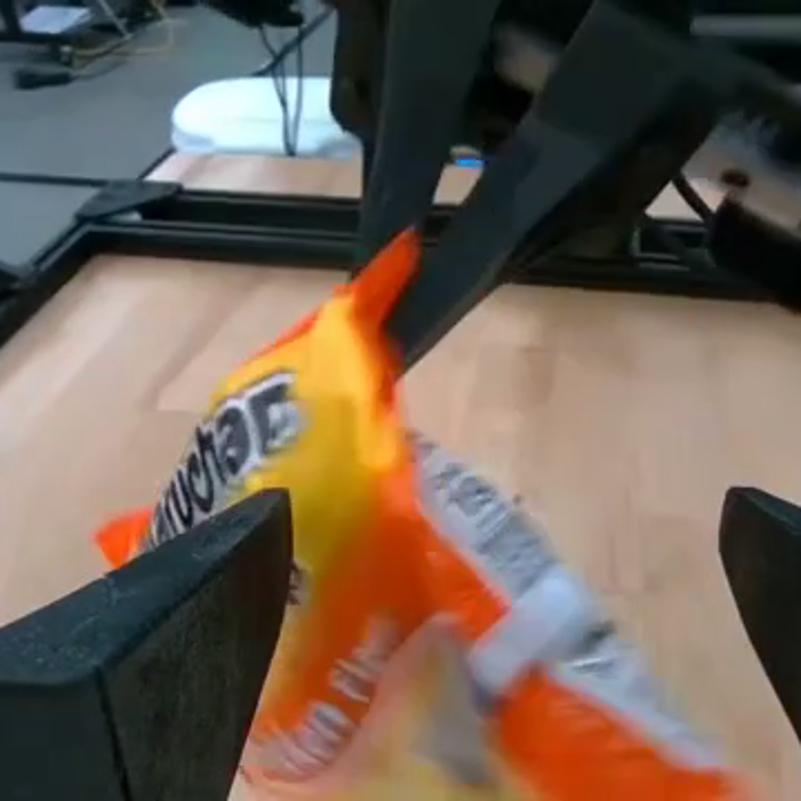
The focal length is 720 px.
fingertip aim correction toward the orange-and-yellow Maruchan noodle packet near (463, 688): Left: 0.3 in, down: 0.8 in.
depth reading for the orange-and-yellow Maruchan noodle packet near (463, 688): 4.2 in.
